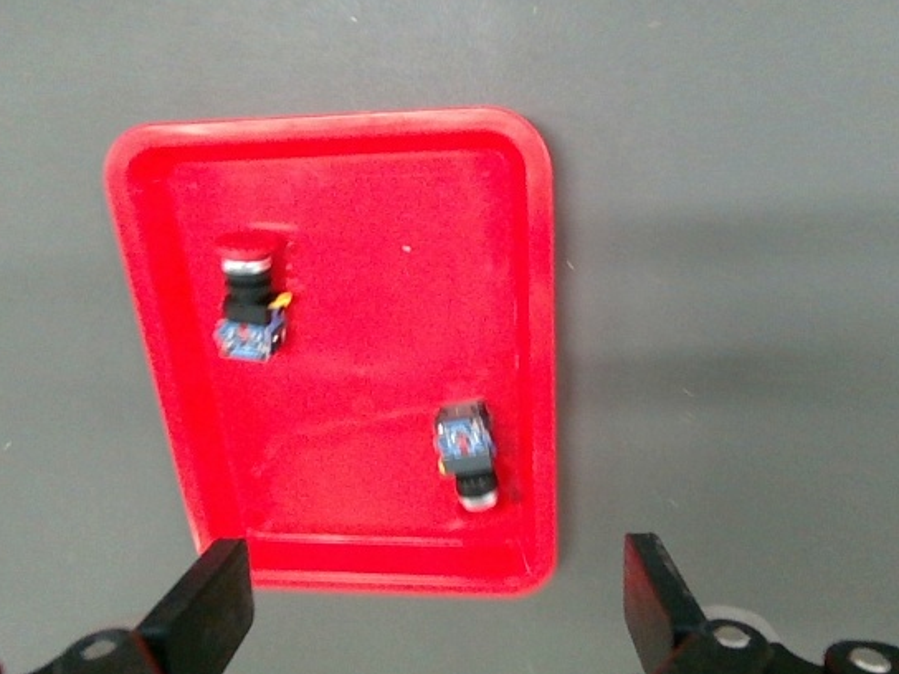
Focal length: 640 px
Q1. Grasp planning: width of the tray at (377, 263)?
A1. Something like 0.266 meters.

